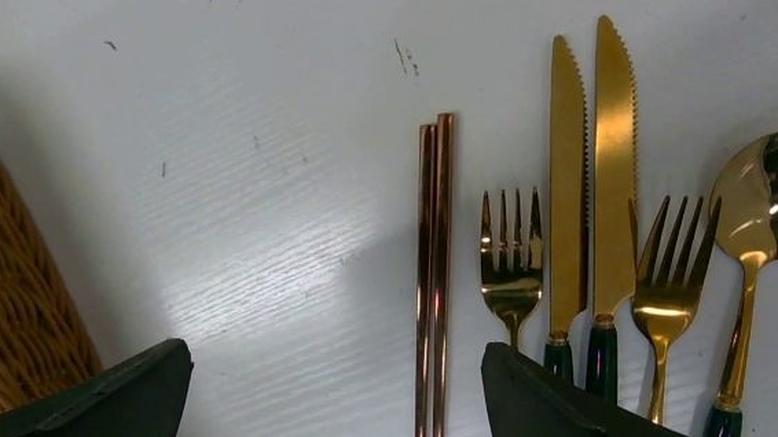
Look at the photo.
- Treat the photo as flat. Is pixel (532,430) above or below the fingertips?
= below
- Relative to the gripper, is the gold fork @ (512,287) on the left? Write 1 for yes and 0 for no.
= 0
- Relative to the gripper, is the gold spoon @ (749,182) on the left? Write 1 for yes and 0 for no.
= 0
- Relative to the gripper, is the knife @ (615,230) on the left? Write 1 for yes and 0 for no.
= 0
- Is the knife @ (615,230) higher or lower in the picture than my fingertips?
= higher
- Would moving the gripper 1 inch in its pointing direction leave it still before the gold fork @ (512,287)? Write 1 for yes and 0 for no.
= 1
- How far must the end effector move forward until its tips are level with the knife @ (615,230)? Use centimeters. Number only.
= 6.8
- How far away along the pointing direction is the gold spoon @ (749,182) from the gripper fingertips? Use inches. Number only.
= 2.5
